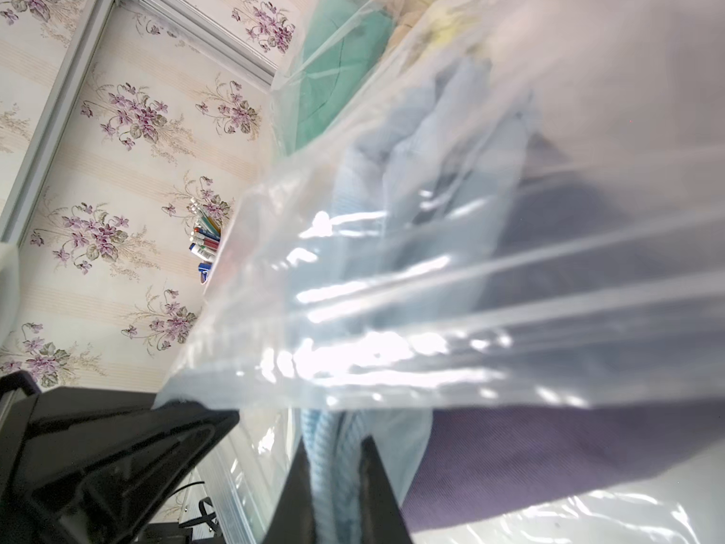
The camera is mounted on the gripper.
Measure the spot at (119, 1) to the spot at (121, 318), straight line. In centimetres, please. about 53.9 centimeters
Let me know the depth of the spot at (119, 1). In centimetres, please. about 53.3 centimeters
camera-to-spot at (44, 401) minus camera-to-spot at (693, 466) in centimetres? about -3.0 centimeters
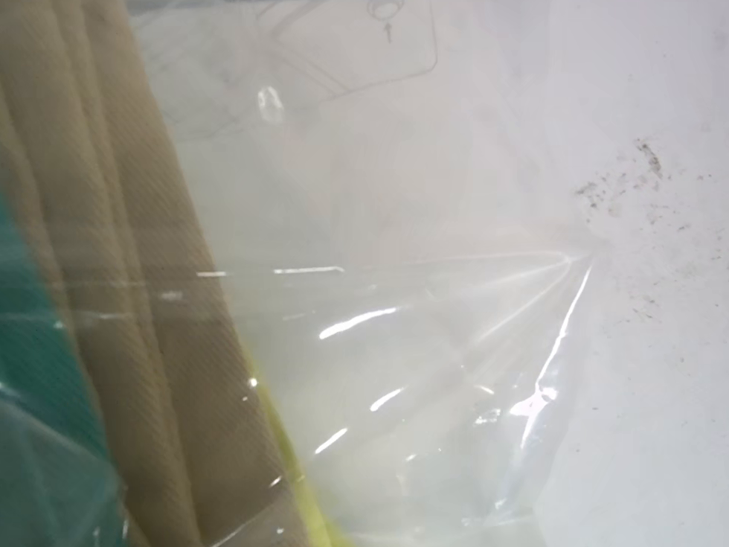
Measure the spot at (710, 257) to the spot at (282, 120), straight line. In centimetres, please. about 22.0 centimeters
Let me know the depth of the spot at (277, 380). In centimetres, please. about 16.1 centimeters
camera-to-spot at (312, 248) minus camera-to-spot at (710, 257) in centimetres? about -7.6 centimeters
